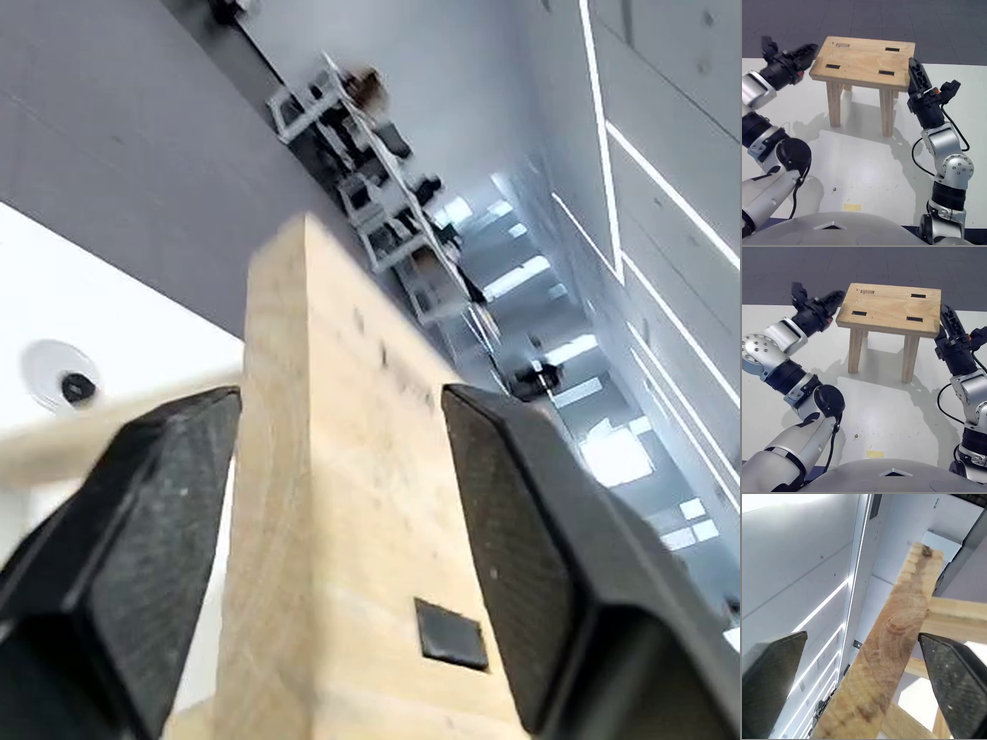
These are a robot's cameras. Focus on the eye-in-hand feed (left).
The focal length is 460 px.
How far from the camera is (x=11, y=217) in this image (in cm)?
34.7

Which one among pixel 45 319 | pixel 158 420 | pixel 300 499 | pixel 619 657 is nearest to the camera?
pixel 619 657

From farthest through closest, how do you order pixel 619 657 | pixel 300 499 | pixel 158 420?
pixel 300 499
pixel 158 420
pixel 619 657

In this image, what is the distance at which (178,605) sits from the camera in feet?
0.216

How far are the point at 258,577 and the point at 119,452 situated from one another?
0.046 m

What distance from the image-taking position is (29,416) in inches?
11.28

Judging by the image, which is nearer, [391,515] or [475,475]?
[475,475]

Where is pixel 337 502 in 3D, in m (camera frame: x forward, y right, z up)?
(0.114, -0.008, -0.033)

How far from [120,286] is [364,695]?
0.410 m

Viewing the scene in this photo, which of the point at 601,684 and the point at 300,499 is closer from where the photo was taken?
the point at 601,684

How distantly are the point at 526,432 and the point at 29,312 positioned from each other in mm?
364

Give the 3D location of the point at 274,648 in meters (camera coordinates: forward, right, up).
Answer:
(0.085, -0.018, -0.052)

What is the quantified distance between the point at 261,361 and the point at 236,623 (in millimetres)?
80

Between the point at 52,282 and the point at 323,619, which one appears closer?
the point at 323,619

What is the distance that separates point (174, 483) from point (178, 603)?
0.056 ft

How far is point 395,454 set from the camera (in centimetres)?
15.9

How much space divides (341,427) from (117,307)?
13.28 inches

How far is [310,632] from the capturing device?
3.35 inches

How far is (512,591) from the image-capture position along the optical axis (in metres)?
0.062

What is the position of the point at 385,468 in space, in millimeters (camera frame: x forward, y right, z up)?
(147, 5, -31)

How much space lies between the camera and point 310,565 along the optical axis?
0.312ft

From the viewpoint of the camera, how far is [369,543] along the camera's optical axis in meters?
0.118

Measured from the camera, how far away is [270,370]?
14.4cm
